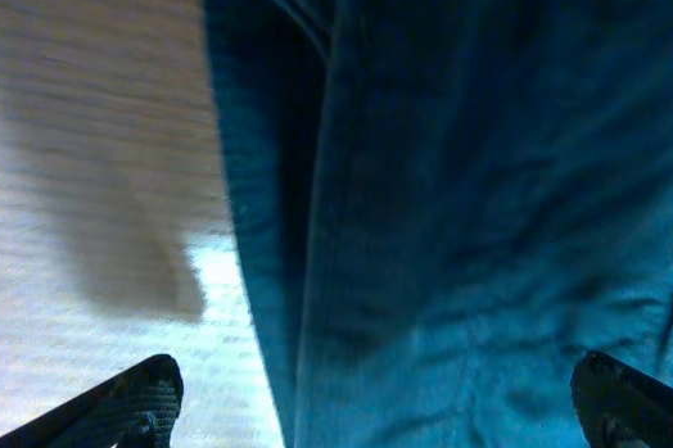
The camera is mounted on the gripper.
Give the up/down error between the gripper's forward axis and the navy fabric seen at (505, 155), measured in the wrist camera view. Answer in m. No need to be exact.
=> 0.04 metres up
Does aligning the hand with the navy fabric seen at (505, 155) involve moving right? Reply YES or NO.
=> YES
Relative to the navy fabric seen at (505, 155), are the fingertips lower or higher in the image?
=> lower
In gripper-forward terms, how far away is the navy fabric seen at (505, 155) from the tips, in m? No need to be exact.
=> about 0.04 metres
